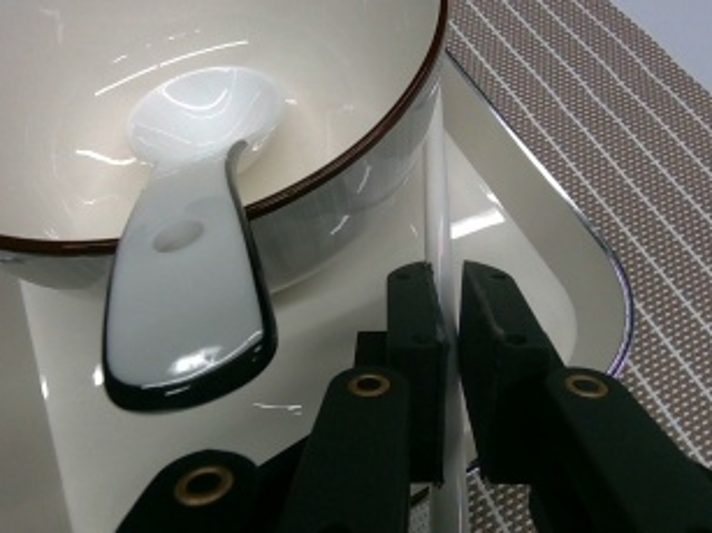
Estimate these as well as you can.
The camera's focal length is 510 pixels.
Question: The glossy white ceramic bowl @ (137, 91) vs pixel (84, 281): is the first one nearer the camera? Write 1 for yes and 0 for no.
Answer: 0

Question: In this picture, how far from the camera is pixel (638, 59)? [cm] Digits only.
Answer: 17.9

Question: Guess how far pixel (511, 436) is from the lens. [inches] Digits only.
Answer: 3.0

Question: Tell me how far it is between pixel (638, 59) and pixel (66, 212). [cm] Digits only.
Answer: 19.4

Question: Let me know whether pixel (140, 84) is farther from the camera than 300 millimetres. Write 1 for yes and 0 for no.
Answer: 0

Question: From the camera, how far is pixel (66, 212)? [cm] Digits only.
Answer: 12.7

